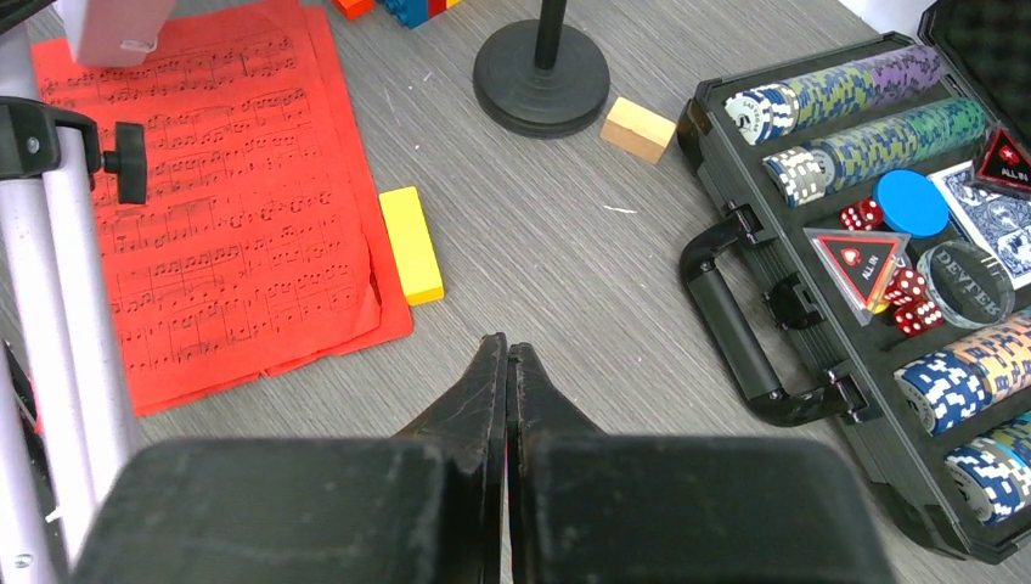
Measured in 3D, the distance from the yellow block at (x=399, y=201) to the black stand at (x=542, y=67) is 6.2in.
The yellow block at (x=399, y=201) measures 1.0in across.
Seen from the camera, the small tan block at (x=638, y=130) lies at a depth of 15.4in.
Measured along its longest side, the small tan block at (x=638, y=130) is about 2.0in.
